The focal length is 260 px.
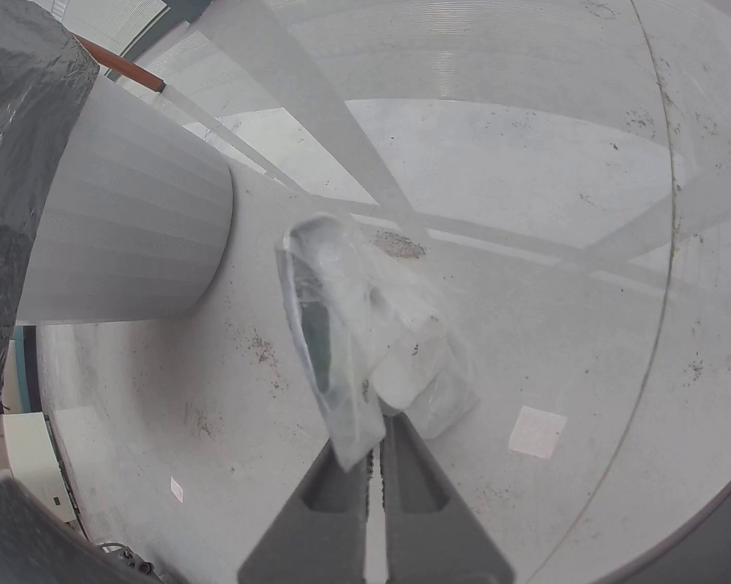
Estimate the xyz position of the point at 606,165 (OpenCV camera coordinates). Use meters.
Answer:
(0.132, -0.068, 0.102)

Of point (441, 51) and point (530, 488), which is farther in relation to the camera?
point (441, 51)

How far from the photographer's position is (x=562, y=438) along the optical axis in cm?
10.3

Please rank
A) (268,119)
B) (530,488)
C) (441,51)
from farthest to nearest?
(268,119) → (441,51) → (530,488)

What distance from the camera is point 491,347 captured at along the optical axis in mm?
121

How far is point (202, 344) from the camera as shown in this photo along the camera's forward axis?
0.201m

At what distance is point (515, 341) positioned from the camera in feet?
0.384

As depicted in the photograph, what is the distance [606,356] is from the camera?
99mm

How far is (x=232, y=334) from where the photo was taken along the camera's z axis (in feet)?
0.615

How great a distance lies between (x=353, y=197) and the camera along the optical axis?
6.18 inches

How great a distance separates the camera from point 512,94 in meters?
0.124

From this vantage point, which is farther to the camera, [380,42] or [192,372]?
[192,372]

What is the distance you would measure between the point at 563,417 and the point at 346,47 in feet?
1.005

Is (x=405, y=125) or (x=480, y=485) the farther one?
(x=405, y=125)

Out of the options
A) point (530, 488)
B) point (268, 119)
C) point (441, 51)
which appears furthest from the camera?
point (268, 119)

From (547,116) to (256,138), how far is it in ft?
0.723

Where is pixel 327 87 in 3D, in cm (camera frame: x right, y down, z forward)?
(-3.2, -16.2, 17.6)

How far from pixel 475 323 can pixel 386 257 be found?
0.059m

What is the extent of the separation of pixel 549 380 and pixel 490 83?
179 mm

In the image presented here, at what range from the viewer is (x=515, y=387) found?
115 millimetres

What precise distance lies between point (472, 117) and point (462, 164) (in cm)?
3.4

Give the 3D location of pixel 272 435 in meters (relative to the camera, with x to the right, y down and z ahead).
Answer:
(-0.065, 0.100, 0.169)

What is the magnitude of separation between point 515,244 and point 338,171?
117 mm
